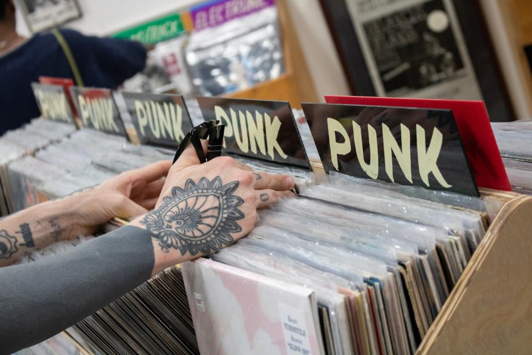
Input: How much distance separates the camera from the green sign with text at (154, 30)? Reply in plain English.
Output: The z-distance from the camera to the green sign with text at (154, 30) is 349.1 cm.
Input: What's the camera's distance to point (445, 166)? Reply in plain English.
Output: The estimated depth of point (445, 166) from the camera is 90.3 cm.
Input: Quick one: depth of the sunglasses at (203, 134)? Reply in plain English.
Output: The estimated depth of the sunglasses at (203, 134) from the camera is 108.3 cm.
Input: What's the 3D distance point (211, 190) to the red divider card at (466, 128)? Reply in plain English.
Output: Between point (211, 190) and the red divider card at (466, 128), the distance is 28.6 cm.
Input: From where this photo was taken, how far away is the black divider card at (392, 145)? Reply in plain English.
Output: Relative to the camera, the black divider card at (392, 145) sits at a depth of 94.1 cm.
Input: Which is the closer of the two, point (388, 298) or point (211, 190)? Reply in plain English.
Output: Of point (388, 298) and point (211, 190), the shallower in depth is point (388, 298).
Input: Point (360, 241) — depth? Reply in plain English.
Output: The camera is separated from point (360, 241) by 91.7 cm.
